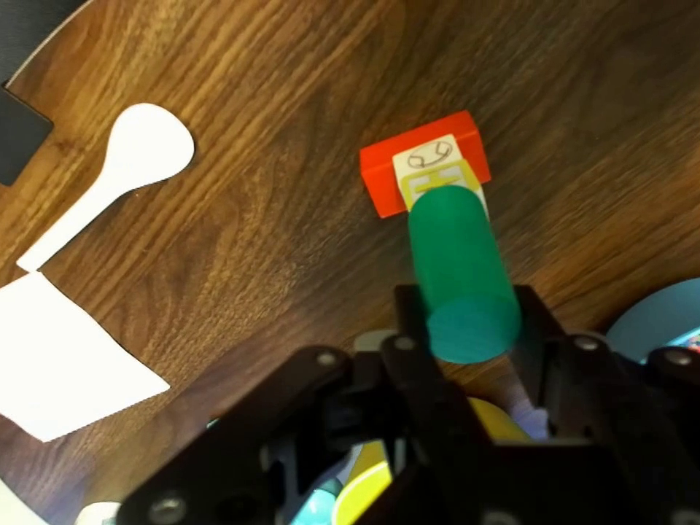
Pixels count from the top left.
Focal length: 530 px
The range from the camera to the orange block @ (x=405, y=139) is 0.272 m.
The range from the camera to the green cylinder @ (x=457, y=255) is 0.161 m.
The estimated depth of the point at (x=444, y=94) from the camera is 0.269 m.
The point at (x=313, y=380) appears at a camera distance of 0.111 m.
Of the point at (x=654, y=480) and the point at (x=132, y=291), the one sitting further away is the point at (x=132, y=291).
